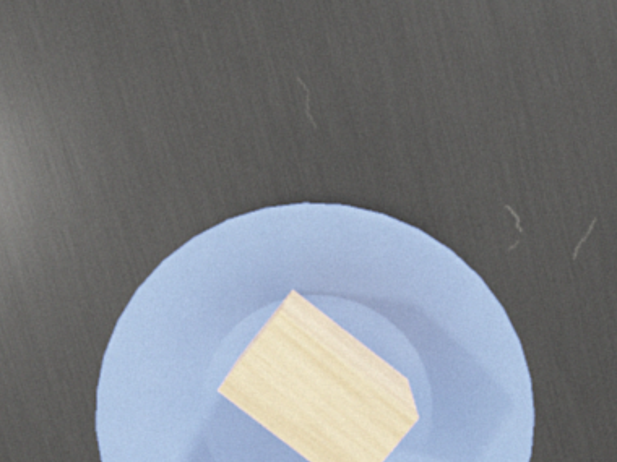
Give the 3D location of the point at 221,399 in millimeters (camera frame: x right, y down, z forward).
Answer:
(-34, 66, 291)

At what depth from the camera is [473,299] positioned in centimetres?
26.9

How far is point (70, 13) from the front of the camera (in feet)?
0.95

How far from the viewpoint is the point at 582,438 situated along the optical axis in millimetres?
288

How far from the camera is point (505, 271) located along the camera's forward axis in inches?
11.26

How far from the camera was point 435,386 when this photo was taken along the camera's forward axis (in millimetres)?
285

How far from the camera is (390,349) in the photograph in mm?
286

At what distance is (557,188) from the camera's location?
28.3 centimetres

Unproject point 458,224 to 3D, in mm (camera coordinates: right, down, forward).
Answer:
(57, -2, 286)

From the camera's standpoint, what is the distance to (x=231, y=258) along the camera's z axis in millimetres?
276

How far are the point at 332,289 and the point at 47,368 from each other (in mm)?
116
